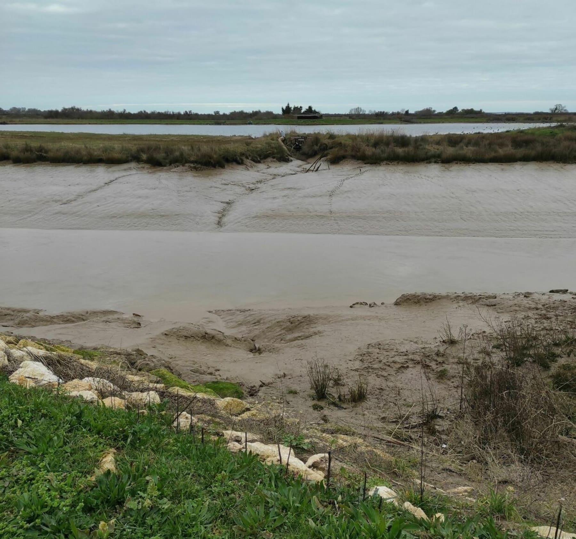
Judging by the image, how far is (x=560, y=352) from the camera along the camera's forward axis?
6074 millimetres

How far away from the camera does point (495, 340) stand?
6688mm

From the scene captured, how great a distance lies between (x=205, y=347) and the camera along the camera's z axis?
7.46 meters

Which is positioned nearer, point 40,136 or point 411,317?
point 411,317

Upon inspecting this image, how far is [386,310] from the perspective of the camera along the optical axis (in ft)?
27.9

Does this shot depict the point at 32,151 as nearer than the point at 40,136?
Yes

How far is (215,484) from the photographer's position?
3.20 metres

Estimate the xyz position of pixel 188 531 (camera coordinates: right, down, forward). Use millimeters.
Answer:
(-554, 1448, 2783)

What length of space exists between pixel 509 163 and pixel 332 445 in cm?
2512

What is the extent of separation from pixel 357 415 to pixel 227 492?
2405 mm

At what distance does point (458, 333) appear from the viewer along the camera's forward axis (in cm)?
717

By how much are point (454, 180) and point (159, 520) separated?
2143 centimetres

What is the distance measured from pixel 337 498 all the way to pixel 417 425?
210 cm

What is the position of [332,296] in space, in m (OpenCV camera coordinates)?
(0.84, 0.51, 9.47)

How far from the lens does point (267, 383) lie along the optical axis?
245 inches

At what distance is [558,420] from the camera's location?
4.64 m

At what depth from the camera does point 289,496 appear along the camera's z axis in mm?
3088

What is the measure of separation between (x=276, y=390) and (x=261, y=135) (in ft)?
119

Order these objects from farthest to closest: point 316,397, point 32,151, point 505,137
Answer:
point 505,137 → point 32,151 → point 316,397

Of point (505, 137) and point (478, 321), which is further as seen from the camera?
point (505, 137)

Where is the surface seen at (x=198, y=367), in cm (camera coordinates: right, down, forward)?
(-119, 130, 667)

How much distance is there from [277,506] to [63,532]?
1.20 m

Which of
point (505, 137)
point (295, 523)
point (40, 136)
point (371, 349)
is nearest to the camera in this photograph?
point (295, 523)
